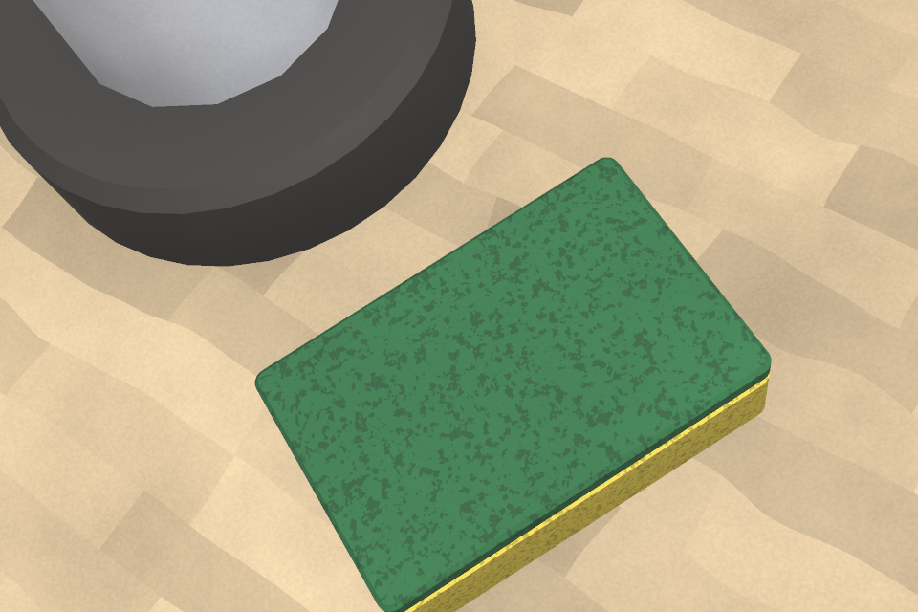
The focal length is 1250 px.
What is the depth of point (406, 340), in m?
0.25
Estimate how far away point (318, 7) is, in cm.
26.6
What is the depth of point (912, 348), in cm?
25.8
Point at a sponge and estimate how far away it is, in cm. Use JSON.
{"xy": [514, 392], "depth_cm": 23.9}
